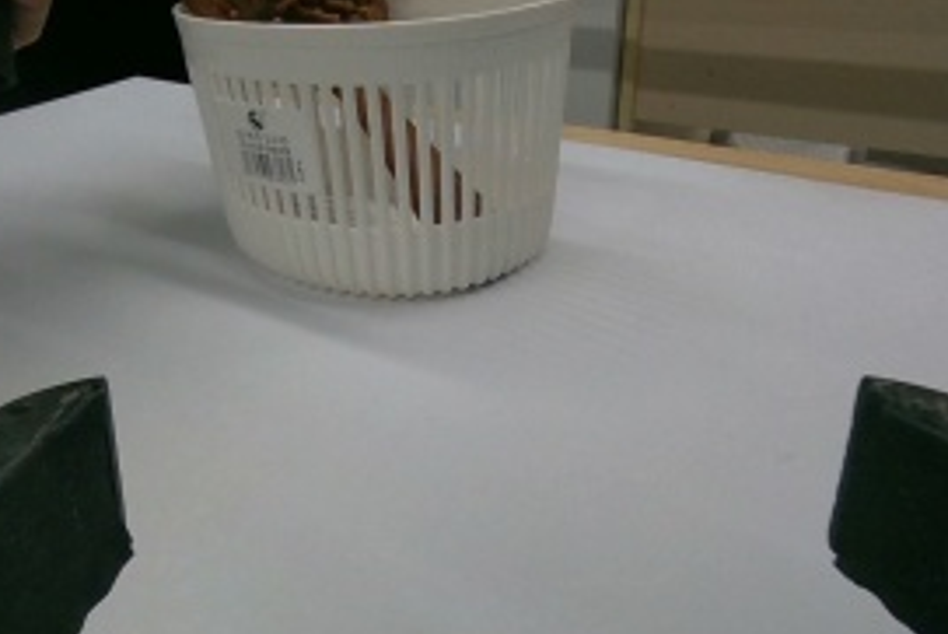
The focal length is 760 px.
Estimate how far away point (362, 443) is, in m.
0.227
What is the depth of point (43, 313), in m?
0.308
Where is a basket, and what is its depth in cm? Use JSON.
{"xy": [386, 124], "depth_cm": 25.9}
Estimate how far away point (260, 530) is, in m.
0.199
